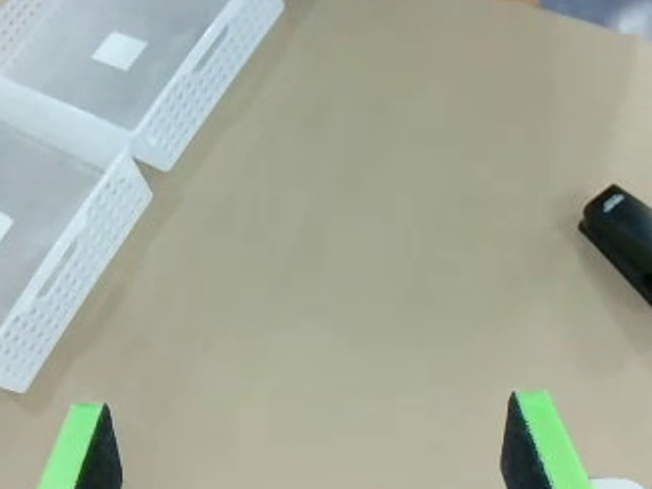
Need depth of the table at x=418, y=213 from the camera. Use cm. Estimated at 52.7 cm.
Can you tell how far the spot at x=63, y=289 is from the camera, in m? Close to 0.519 m.
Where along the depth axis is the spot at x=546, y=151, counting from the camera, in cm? The camera is 52.5 cm from the spot at x=546, y=151.
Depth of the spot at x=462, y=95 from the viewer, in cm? Its depth is about 56.1 cm.
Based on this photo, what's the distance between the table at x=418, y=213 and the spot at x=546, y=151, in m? My estimate is 0.108 m.
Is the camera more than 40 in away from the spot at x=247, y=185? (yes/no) No.
